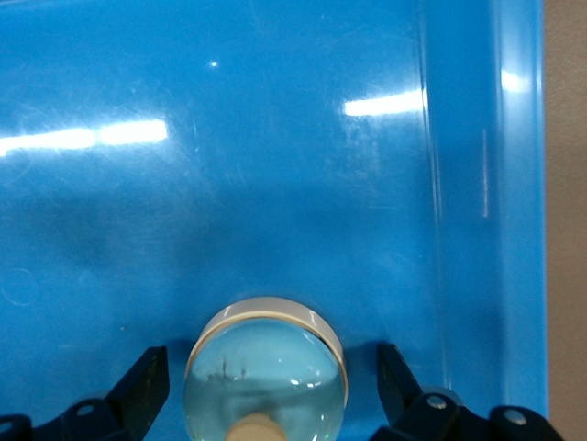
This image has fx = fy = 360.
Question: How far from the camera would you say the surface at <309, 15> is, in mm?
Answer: Maybe 126 mm.

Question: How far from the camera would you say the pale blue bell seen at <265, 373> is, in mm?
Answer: Maybe 117 mm.

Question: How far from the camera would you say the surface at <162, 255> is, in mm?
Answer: Maybe 142 mm.

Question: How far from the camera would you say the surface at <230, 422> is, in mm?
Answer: Maybe 116 mm.

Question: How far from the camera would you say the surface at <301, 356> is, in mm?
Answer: Maybe 121 mm.

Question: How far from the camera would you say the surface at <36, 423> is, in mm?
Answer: Maybe 158 mm.

